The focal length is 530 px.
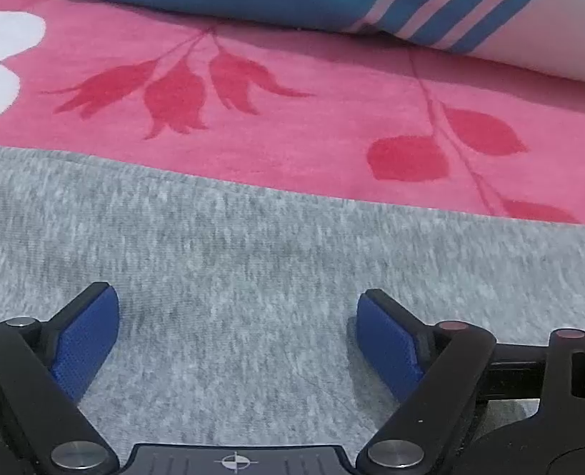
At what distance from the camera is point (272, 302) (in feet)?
0.514

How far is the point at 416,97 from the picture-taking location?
314 millimetres

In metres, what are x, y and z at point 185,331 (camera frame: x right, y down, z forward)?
(-0.029, 0.026, 0.144)

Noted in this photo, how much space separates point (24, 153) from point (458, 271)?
16.6cm

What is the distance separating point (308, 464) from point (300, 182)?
177 millimetres

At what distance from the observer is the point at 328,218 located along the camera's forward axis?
0.186 m

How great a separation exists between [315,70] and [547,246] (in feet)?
0.649

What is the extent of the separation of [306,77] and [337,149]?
8.4 centimetres

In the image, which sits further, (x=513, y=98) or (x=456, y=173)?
(x=513, y=98)

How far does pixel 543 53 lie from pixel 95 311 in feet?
1.127

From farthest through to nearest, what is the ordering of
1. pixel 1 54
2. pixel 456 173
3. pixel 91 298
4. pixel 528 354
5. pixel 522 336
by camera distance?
1. pixel 1 54
2. pixel 456 173
3. pixel 522 336
4. pixel 91 298
5. pixel 528 354

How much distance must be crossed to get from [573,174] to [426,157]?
0.093m

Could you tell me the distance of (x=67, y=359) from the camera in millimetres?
100

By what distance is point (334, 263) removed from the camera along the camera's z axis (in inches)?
6.74

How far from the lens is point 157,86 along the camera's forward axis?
0.295 metres

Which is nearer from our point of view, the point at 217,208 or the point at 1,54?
the point at 217,208

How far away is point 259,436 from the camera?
12.2 centimetres

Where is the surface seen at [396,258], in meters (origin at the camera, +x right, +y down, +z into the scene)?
(0.035, 0.008, 0.177)

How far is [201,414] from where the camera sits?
12.4 centimetres

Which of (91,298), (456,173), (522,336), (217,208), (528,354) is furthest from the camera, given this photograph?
(456,173)

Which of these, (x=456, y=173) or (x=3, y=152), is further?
(x=456, y=173)

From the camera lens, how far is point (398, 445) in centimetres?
6.8

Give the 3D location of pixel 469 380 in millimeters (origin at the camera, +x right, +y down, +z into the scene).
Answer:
(29, 24, 83)
